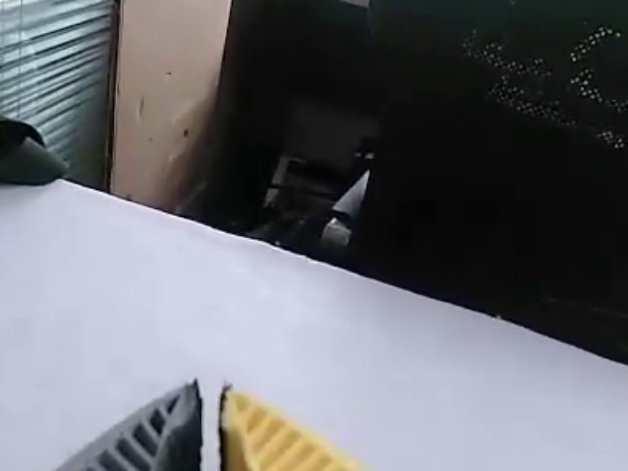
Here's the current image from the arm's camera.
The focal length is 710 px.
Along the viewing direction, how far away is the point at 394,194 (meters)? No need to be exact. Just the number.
0.67

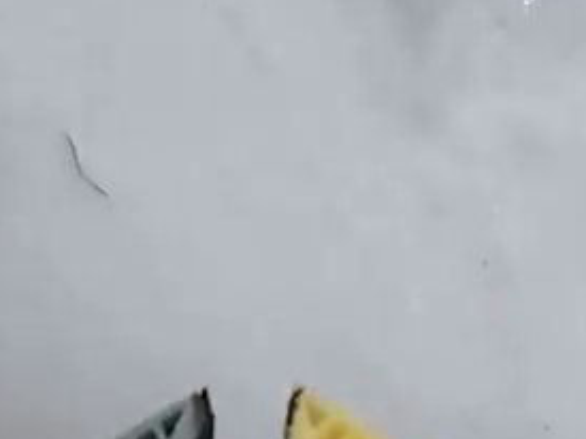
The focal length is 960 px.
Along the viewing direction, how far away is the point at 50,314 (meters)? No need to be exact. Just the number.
0.22

